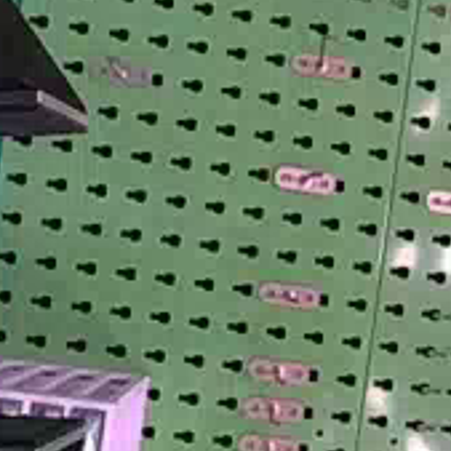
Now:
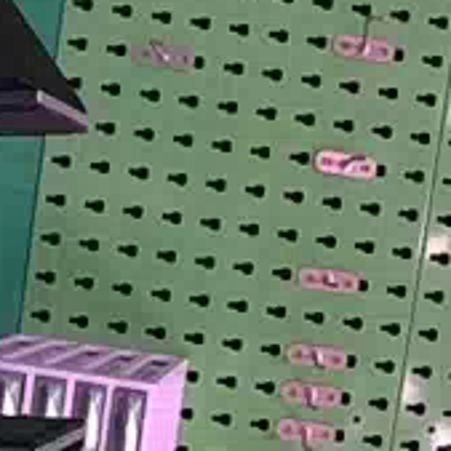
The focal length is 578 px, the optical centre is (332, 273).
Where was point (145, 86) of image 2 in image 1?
[103, 103]
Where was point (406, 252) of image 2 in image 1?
[367, 266]
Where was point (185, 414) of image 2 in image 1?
[146, 433]
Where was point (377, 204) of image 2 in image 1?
[337, 219]
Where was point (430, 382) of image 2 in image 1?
[392, 395]
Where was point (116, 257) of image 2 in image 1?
[74, 275]
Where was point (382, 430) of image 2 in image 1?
[345, 444]
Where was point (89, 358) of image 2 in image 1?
[46, 379]
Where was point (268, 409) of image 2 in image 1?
[231, 426]
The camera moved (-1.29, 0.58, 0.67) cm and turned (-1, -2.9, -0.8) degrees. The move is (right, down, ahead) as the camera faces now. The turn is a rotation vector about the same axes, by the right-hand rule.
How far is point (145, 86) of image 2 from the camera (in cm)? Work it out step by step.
Match in image 1: (103, 103)
Lens distortion: small
Corrected for the turn = (103, 103) rotated by (1, 2.9, 0.8) degrees = (138, 92)
Parallax in x = 138 - 145 = -7 px, too small to triangulate
Estimated depth ≈ 72.8 cm
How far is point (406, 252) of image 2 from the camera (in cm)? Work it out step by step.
Match in image 1: (367, 266)
Lens distortion: small
Corrected for the turn = (367, 266) rotated by (1, 2.9, 0.8) degrees = (397, 257)
Parallax in x = 397 - 406 = -9 px, too small to triangulate
Estimated depth ≈ 76.8 cm
